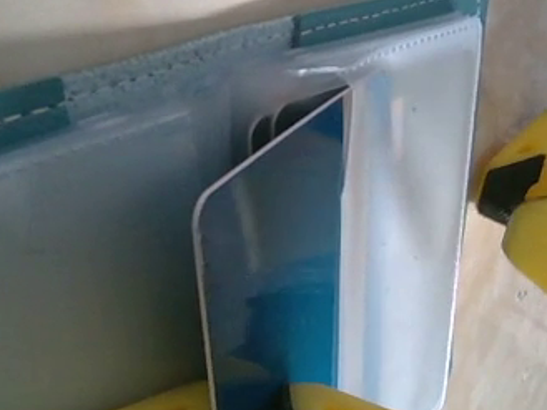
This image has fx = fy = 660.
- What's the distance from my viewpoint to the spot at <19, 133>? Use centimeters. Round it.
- 7 cm
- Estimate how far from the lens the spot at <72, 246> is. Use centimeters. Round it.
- 8 cm
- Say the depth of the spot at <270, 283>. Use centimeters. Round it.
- 9 cm
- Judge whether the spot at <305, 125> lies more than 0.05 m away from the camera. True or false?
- true
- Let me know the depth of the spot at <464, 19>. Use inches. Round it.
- 5 in
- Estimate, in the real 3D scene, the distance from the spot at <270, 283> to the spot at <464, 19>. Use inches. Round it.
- 3 in
